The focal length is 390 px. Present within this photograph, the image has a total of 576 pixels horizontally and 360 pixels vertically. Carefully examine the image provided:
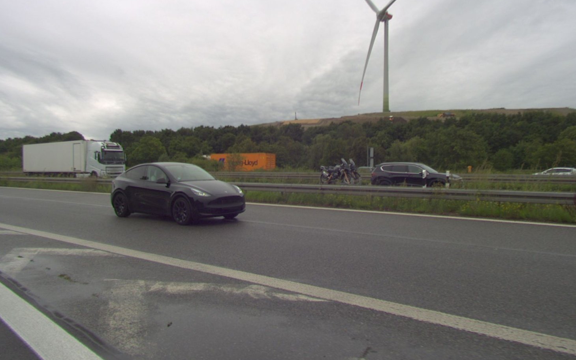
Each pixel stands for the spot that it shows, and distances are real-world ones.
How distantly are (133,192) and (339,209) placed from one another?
6.35 meters

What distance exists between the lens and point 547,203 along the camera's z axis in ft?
36.3

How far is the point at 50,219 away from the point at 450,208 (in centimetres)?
1162

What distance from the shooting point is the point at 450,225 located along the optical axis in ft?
31.1

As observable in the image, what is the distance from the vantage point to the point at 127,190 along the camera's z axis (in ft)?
37.9

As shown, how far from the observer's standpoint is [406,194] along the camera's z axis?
12.9 m

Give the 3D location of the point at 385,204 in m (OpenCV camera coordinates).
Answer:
(3.23, 0.79, 13.09)

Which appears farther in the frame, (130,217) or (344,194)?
(344,194)

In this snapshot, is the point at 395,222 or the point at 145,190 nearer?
the point at 395,222

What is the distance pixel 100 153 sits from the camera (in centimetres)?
3949

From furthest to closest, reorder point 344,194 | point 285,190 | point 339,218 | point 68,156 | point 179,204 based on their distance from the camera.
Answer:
1. point 68,156
2. point 285,190
3. point 344,194
4. point 179,204
5. point 339,218

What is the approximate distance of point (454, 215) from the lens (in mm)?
11203

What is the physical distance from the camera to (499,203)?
11458 mm

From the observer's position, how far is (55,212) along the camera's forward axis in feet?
41.7

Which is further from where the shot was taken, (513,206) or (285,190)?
(285,190)

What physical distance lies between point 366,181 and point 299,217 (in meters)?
5.18

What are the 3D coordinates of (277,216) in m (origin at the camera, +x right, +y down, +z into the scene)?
(-0.30, 1.00, 11.29)

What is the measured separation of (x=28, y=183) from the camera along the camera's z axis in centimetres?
2883

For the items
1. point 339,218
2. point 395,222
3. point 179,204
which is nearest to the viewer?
point 395,222

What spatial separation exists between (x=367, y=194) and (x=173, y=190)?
271 inches

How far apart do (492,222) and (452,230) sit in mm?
2007

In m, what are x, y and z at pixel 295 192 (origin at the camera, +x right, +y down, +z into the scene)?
(0.29, 0.48, 15.45)

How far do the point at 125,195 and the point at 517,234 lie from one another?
1011 centimetres
